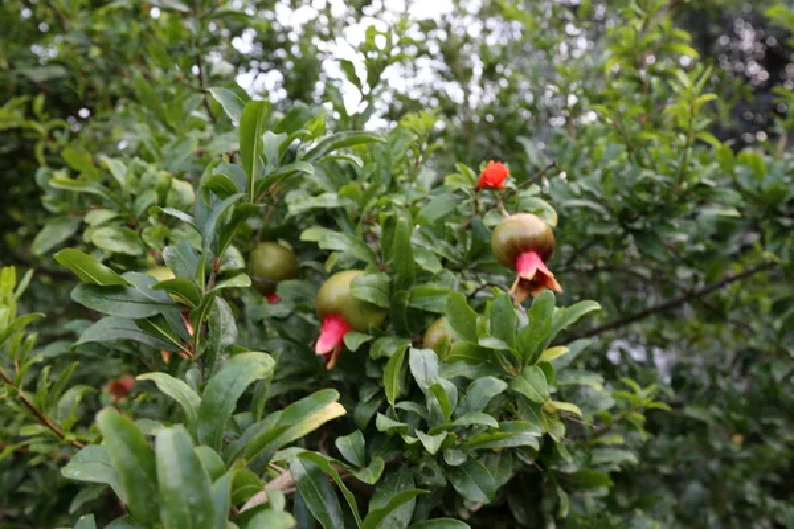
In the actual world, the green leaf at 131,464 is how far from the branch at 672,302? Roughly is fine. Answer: 576 millimetres
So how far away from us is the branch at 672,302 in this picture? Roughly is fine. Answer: 874 millimetres
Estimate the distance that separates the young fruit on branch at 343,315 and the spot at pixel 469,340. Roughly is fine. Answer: 90 millimetres
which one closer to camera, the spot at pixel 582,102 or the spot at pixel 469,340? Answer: the spot at pixel 469,340
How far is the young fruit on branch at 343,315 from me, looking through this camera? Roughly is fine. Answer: 618 millimetres
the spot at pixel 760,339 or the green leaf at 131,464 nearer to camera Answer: the green leaf at 131,464
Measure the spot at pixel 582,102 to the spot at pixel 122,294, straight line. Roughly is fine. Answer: 595 millimetres
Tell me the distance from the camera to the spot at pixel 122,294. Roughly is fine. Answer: 524 millimetres
